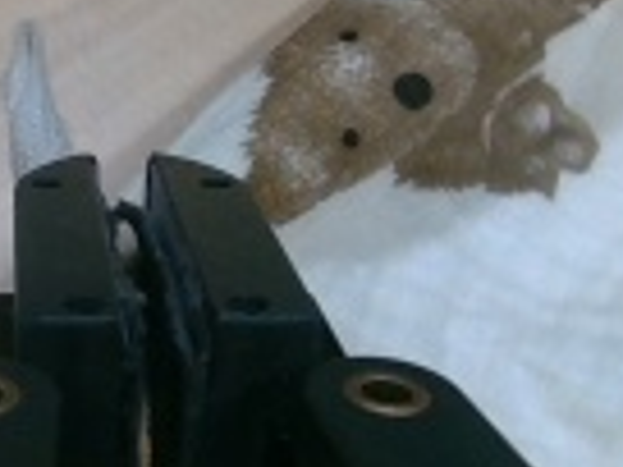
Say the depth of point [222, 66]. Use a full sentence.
The camera sees point [222, 66] at a depth of 6.4 inches.

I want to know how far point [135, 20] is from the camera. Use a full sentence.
The depth at point [135, 20] is 6.4 inches.

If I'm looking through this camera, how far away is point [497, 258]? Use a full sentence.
Looking through the camera, point [497, 258] is about 5.8 inches away.

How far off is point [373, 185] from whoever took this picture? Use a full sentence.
Looking through the camera, point [373, 185] is about 5.8 inches away.

